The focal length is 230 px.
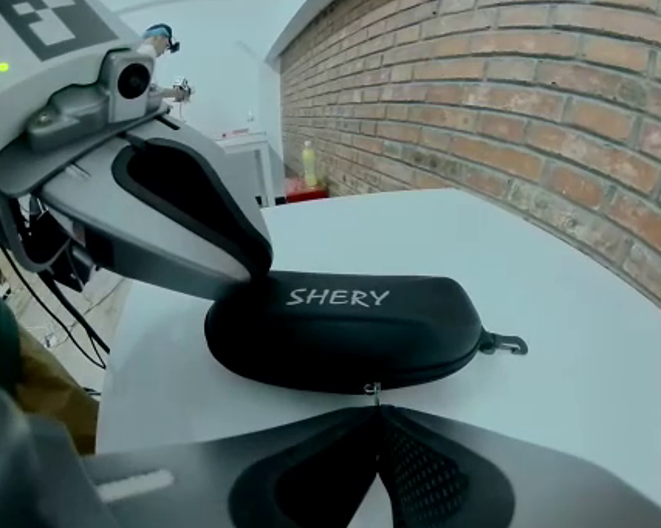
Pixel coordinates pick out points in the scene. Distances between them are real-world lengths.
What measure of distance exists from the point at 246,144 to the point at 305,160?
2.184 ft

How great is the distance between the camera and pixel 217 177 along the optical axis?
0.416ft

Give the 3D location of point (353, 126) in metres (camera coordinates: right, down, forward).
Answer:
(0.076, -0.567, 0.908)

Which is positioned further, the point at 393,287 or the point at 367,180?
the point at 367,180

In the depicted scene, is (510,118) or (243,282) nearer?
(243,282)

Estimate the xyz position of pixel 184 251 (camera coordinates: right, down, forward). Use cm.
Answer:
(-6.0, -0.6, 9.4)

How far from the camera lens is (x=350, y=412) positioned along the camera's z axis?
9.3 centimetres

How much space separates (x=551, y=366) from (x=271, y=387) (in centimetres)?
20.8

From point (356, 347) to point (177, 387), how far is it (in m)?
0.130

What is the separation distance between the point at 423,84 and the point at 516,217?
437 mm

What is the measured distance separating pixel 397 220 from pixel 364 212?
0.177 ft

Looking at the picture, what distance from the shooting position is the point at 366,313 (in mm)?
104

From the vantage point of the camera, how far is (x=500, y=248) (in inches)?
10.50

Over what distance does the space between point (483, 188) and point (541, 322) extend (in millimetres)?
380

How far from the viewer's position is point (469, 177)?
46.1 cm

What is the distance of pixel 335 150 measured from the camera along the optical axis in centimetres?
113.0

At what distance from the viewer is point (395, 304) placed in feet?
0.369

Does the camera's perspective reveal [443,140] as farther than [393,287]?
Yes

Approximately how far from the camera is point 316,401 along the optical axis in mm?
127

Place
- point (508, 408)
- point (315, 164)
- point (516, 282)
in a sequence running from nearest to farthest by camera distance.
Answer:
1. point (508, 408)
2. point (516, 282)
3. point (315, 164)

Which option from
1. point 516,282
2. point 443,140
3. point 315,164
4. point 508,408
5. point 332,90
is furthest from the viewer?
point 315,164

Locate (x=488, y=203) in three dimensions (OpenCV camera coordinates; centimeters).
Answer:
(32.4, -13.8, 41.9)

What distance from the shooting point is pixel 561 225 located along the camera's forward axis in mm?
286
